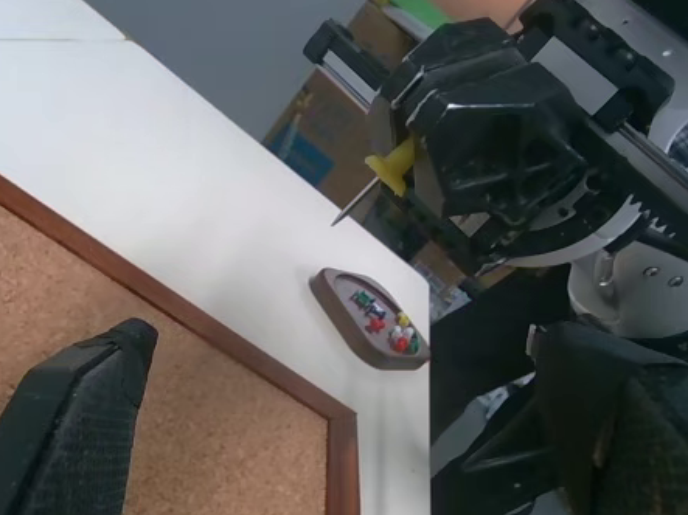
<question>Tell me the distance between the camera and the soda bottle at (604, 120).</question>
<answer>This image doesn't seem to have a soda bottle in it.</answer>
